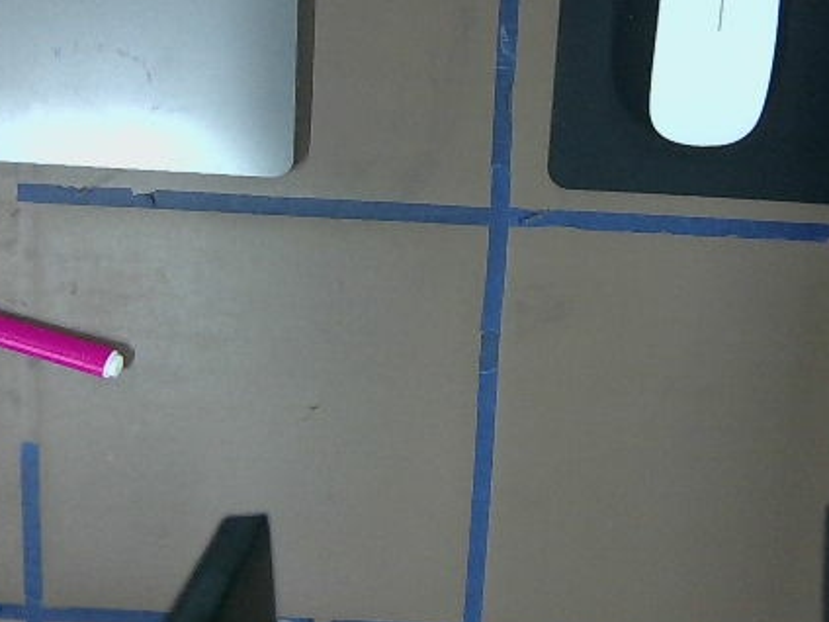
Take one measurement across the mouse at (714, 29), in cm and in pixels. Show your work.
Actual size ≈ 5.7 cm
Edge pixels: (658, 23), (774, 36)
Apparent size = √((774 - 658)² + (36 - 23)²) = 117 px
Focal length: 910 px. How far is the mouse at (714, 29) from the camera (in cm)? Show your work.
Depth = focal length × actual size / apparent size = 910 × 5.7 / 117 = 44.3 cm
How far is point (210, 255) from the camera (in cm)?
47.7
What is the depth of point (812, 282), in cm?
48.2
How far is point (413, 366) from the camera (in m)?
0.488
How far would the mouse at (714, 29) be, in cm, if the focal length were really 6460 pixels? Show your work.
Depth = focal length × actual size / apparent size = 6460 × 5.7 / 117 = 314.7 cm
